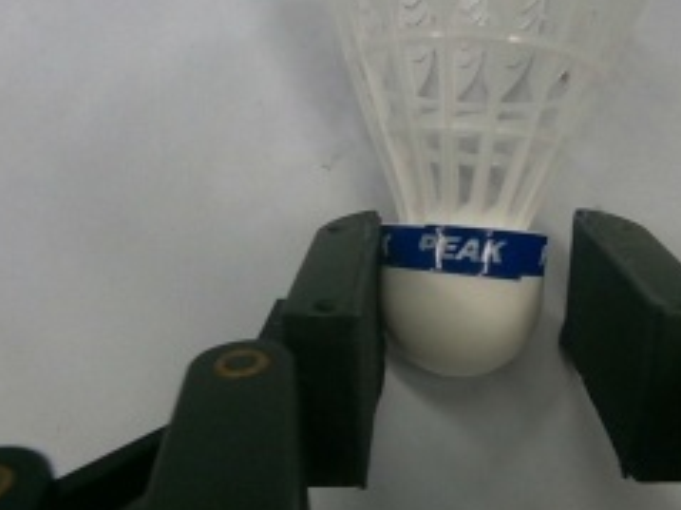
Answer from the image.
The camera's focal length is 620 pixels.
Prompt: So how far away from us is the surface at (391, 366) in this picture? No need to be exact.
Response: 0.11 metres.

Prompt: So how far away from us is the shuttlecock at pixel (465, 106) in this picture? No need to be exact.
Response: 0.10 metres.

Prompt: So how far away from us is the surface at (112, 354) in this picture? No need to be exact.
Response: 0.12 metres.

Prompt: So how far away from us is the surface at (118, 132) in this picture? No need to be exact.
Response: 0.13 metres.

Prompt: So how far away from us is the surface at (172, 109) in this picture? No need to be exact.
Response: 0.13 metres.

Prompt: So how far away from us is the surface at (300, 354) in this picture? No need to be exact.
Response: 0.08 metres.

